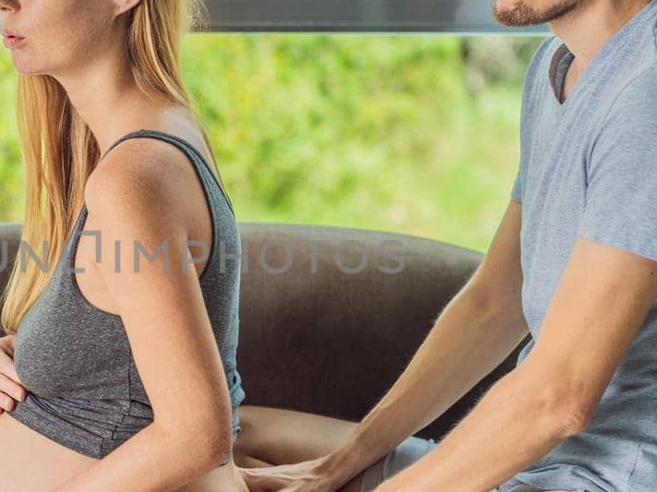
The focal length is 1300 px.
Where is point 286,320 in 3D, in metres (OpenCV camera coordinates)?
(-0.07, 0.13, 2.24)

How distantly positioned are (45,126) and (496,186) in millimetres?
2465

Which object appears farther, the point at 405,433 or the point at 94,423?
the point at 405,433

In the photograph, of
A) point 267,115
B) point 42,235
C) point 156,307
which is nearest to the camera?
point 156,307

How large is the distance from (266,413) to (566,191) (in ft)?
2.24

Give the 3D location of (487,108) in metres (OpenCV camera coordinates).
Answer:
(0.47, -0.41, 3.94)

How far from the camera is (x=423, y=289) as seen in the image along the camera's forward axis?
89.2 inches

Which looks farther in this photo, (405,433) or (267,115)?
(267,115)

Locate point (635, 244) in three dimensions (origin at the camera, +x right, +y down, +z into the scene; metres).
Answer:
(0.32, 0.00, 1.40)

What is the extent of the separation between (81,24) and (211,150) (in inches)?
8.8

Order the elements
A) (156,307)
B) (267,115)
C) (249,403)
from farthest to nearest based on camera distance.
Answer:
(267,115), (249,403), (156,307)

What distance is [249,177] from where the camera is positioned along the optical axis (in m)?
3.73

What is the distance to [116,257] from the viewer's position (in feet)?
4.60

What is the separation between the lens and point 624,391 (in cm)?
153

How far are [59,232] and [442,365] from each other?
574mm

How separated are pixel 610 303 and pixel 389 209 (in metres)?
2.61

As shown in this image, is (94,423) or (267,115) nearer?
(94,423)

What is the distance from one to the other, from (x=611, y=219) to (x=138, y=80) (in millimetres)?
590

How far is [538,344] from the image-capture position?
4.77ft

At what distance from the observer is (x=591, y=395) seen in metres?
1.44

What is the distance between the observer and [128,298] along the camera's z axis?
1402 millimetres

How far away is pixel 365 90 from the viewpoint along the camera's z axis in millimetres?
3815

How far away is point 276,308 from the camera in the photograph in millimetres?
2245
